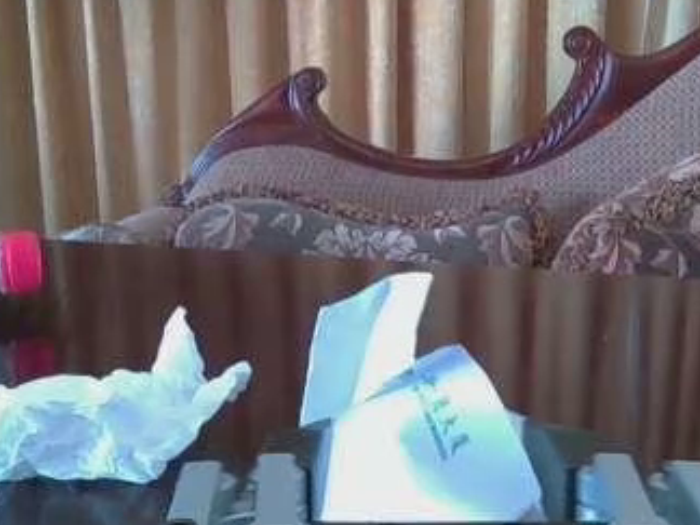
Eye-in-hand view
Which object has the greater depth, the spot at (424, 74) or the spot at (575, 262)?
a) the spot at (575, 262)
b) the spot at (424, 74)
-> b
What's the depth of the spot at (638, 106) in this frame?
a) 10.2 ft
b) 5.2 ft
-> b
How far off is the spot at (268, 27) from the spot at (72, 193)?
a) 4.1 ft
b) 2.6 ft
-> b
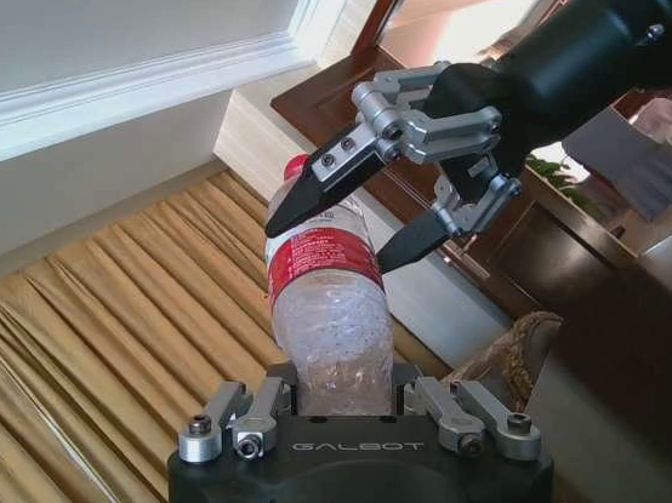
Which object has the greater depth, the spot at (172, 206) or the spot at (131, 309)?
a) the spot at (131, 309)
b) the spot at (172, 206)
-> b
What's the depth of the spot at (389, 203) in this frame?
a) 3.2 ft
b) 1.5 ft
c) 7.0 ft
-> c
How far off is the spot at (262, 352) from the spot at (320, 99)?
a) 4.2 ft
b) 9.1 ft
c) 19.5 ft
d) 42.0 ft
-> a
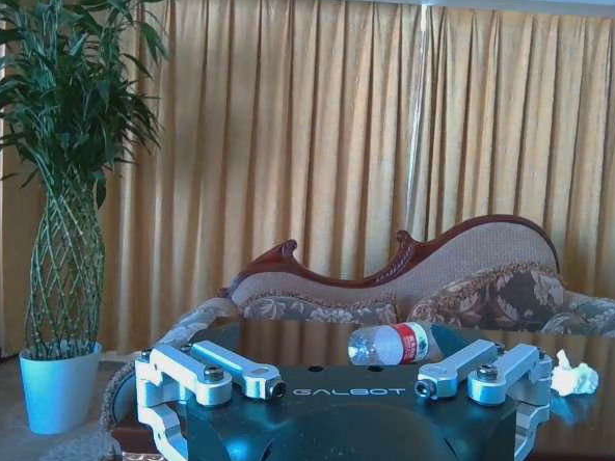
Which object has the greater depth, the wad seen at (573, 378) or the spot at (397, 56)?
a) the spot at (397, 56)
b) the wad seen at (573, 378)
-> a
What's the depth of the spot at (347, 172) in this frame?
a) 4.1 ft
b) 8.3 ft
-> b
How far off is the wad seen at (573, 378) from the spot at (77, 302)?
a) 3.1 ft
b) 6.6 ft
-> b
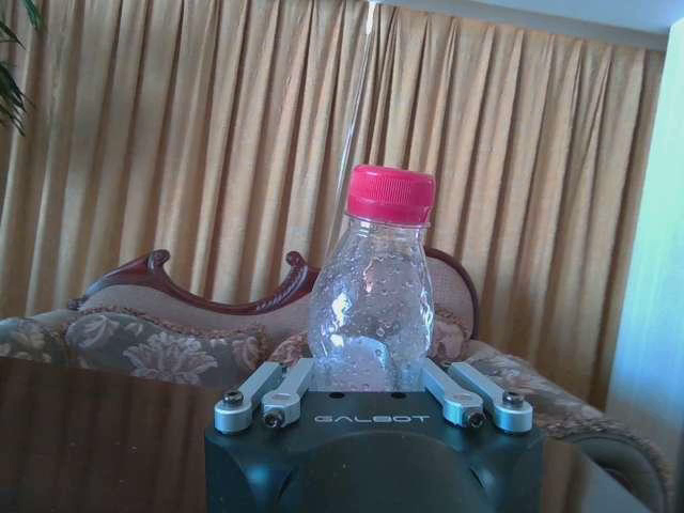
Which object has the greater depth, the spot at (304, 77) or the spot at (107, 351)?
a) the spot at (304, 77)
b) the spot at (107, 351)
-> a
What's the depth of the spot at (434, 122) in this frame?
a) 1.9 ft
b) 7.5 ft
c) 3.7 ft
d) 0.9 ft
-> b
How far off is the spot at (434, 122) from the spot at (107, 351)?
a) 6.2 ft
b) 13.5 ft
-> a
